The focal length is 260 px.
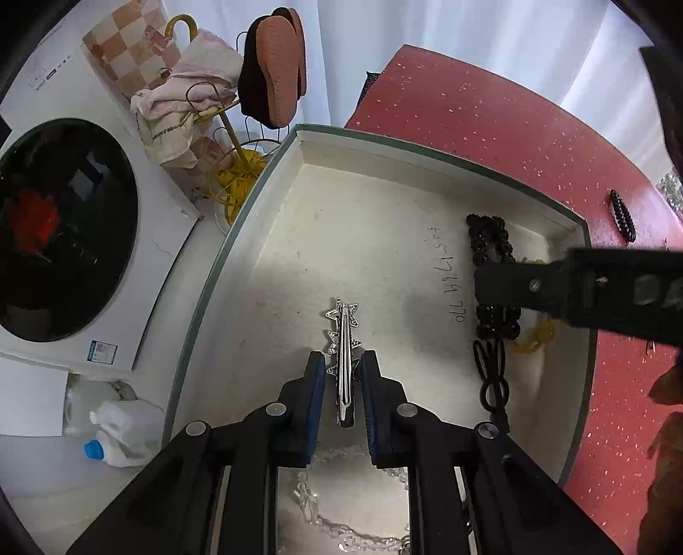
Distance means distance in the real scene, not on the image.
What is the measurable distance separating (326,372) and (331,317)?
2.8 cm

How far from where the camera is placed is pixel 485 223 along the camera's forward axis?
0.15m

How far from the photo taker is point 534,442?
0.361 feet

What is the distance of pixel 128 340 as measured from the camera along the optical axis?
0.60 metres

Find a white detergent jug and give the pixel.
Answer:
(124, 431)

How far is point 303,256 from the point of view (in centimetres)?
14.8

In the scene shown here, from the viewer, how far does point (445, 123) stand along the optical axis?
18.9 centimetres

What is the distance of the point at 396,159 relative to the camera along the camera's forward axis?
0.14 m

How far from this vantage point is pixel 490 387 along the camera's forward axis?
0.400ft

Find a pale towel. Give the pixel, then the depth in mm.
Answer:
[187, 98], 299 mm

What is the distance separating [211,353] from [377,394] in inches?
3.46

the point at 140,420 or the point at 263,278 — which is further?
the point at 140,420

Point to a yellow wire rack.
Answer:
[226,127]

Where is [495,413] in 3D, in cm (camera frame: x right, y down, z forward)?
(8.3, 6.7, 11.7)

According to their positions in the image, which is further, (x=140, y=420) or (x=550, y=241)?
(x=140, y=420)

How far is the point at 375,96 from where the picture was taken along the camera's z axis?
0.659 feet

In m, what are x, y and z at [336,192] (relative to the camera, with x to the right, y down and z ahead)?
(-0.005, -0.063, 0.161)

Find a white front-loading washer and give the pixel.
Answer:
[64, 230]

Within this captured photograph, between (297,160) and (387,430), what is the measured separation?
162 millimetres

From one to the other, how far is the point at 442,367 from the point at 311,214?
116 millimetres

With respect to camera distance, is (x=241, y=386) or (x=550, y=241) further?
(x=550, y=241)
